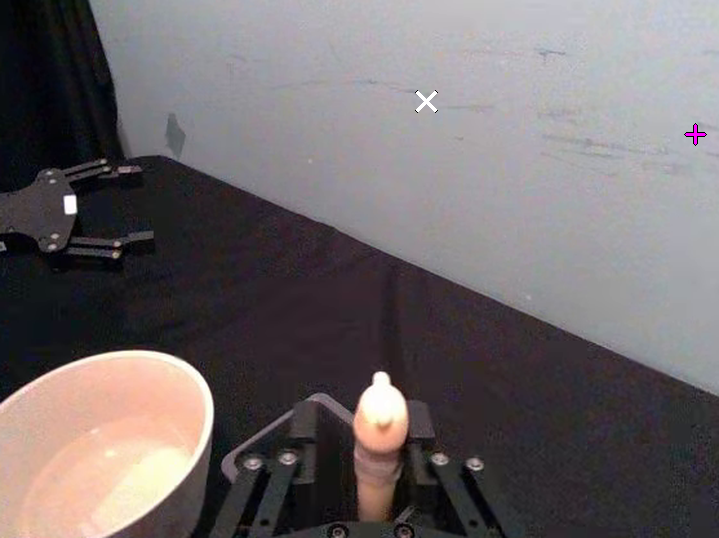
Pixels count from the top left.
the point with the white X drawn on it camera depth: 0.451 m
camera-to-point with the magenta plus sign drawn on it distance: 0.324 m
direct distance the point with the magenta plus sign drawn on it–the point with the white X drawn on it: 0.207 m
